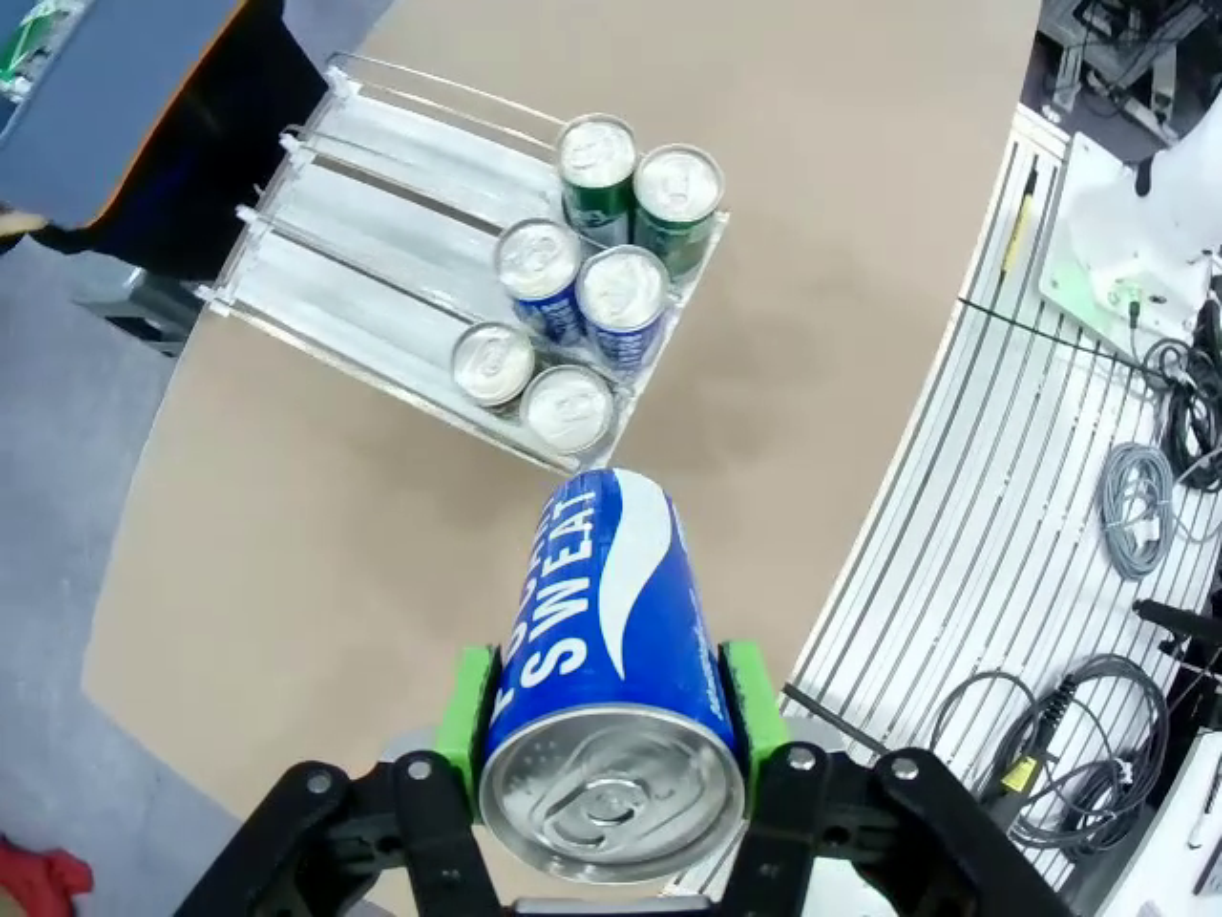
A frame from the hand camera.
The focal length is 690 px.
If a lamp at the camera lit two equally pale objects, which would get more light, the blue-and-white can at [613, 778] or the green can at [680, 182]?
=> The blue-and-white can
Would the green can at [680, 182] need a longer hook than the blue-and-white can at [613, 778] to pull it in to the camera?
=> Yes
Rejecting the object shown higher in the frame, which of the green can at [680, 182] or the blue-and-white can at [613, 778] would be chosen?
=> The blue-and-white can
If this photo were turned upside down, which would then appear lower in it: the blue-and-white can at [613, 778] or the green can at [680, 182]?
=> The green can
